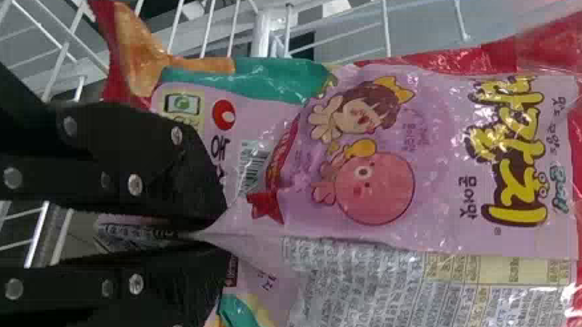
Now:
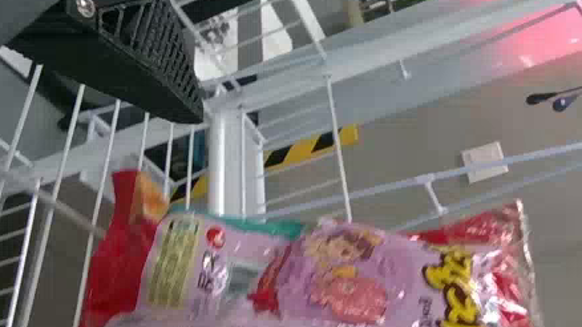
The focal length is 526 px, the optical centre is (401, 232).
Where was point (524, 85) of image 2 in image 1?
out of view
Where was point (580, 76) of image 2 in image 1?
out of view
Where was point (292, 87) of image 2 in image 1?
out of view
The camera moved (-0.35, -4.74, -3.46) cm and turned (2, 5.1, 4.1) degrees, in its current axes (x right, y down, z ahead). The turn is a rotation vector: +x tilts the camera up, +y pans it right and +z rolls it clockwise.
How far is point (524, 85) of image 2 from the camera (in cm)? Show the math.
In image 1: out of view, so can't triangulate
Depth ≈ 169.5 cm
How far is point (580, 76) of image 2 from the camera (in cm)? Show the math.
In image 1: out of view, so can't triangulate
Depth ≈ 164.2 cm
